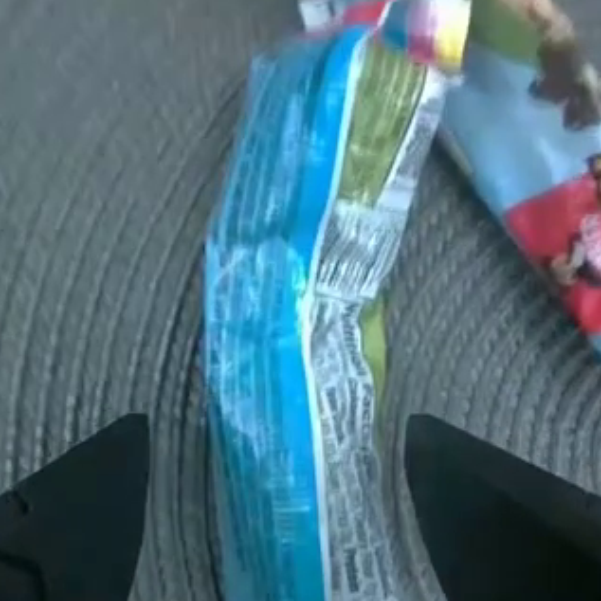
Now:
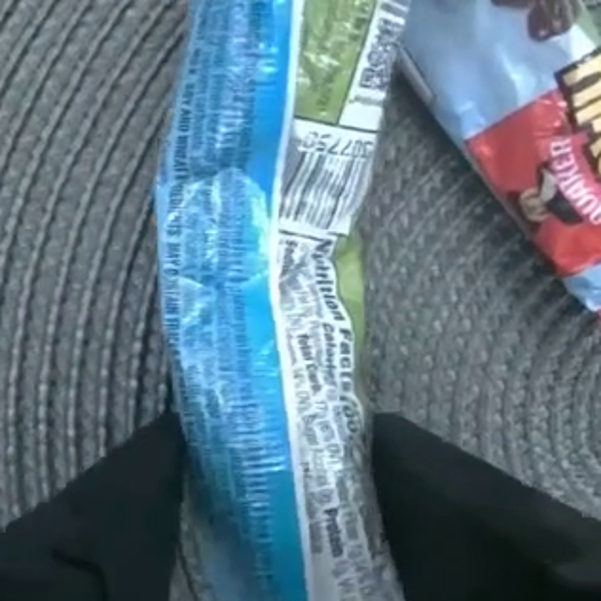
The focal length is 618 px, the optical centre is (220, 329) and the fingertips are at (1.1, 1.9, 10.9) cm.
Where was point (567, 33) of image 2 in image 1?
[598, 126]
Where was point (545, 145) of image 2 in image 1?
[576, 219]
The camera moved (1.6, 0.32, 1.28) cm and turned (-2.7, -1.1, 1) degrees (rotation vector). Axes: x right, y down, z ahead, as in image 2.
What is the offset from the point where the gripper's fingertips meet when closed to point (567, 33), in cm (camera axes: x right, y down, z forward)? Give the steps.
Match in image 1: (598, 126)
Lens distortion: small
Corrected for the turn = (598, 126) rotated by (2.7, 1.1, -1) degrees = (617, 84)
Parallax in y = 84 − 33 = 51 px
Pixels from centre = 84 − 329 = -245 px
Depth = (focal length × move down − pixels from centre × move ahead) / parallax = (618 × 0.32 − (-245) × 1.28) / 51 = (197.76 − (-313.6)) / 51 = 511.36 / 51 = 10.0 cm
Right of the camera = (x − centre x) × depth / focal length = (567 − 220) × 10.0 / 618 = 5.6 cm
Down from the camera = (y − centre y) × depth / focal length = (33 − 329) × 10.0 / 618 = -4.8 cm
Offset = (right, down, depth) − fingertips = (5.6, -4.8, 10.0) − (1.1, 1.9, 10.9) = (4.5, -6.7, -0.9) cm
Between the fingers? no
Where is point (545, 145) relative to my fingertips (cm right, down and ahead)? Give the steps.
Match in image 1: (576, 219)
Lens distortion: small
Corrected for the turn = (576, 219) rotated by (2.7, 1.1, -1) degrees = (593, 181)
Parallax in x = 593 − 545 = 48 px
Pixels from centre = 593 − 220 = 373 px
Depth = (focal length × move right − pixels from centre × move ahead) / parallax = (618 × 1.6 − 373 × 1.28) / 48 = (988.8 − 477.44) / 48 = 511.36 / 48 = 10.7 cm
Right of the camera = (x − centre x) × depth / focal length = (545 − 220) × 10.7 / 618 = 5.6 cm
Down from the camera = (y − centre y) × depth / focal length = (145 − 329) × 10.7 / 618 = -3.2 cm
Offset = (right, down, depth) − fingertips = (5.6, -3.2, 10.7) − (1.1, 1.9, 10.9) = (4.5, -5.1, -0.2) cm
Between the fingers? no
